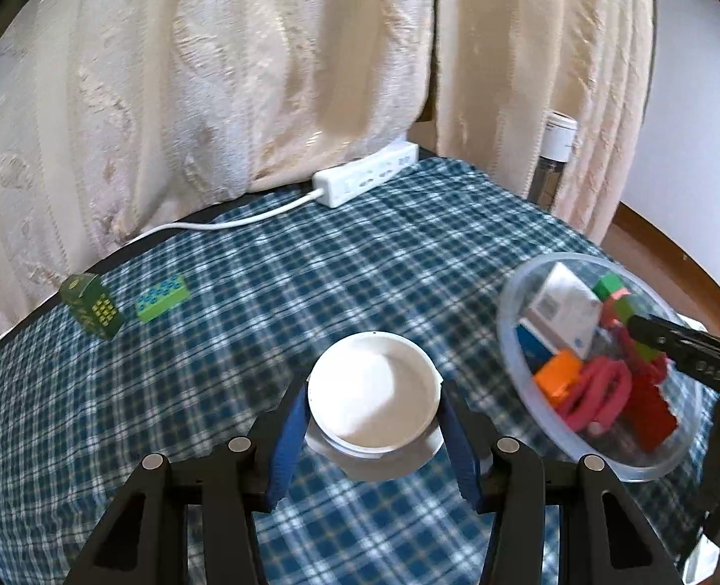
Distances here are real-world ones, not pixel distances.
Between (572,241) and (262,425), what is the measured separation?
39.5 centimetres

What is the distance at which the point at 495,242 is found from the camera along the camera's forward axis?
31.6 cm

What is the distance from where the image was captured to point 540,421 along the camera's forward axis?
0.146 m

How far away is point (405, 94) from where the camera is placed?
319mm

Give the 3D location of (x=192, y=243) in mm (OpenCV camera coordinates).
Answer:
(-214, -63, 347)

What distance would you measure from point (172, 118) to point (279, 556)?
39.1 centimetres

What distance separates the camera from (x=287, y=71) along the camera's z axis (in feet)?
1.013

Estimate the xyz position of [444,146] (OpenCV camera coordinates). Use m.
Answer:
(0.157, -0.278, 0.518)

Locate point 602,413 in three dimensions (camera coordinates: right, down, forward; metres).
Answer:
(0.164, 0.081, 0.147)

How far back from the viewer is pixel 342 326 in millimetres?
245

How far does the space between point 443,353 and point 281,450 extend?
6.55 inches

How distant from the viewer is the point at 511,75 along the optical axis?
379 millimetres

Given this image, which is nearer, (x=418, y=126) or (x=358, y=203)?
(x=358, y=203)

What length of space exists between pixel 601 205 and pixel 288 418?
4.977 ft

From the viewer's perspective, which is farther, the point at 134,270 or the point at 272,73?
the point at 134,270

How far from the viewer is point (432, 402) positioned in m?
0.105

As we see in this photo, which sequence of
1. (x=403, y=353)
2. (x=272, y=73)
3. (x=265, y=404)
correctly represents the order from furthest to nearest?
(x=272, y=73), (x=265, y=404), (x=403, y=353)

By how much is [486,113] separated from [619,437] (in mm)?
544

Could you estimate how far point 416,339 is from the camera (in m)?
0.231

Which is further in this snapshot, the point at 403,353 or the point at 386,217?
the point at 386,217

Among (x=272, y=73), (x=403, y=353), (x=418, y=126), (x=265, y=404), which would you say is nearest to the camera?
(x=403, y=353)

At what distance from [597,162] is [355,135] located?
42.63 inches

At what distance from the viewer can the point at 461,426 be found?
8.4cm
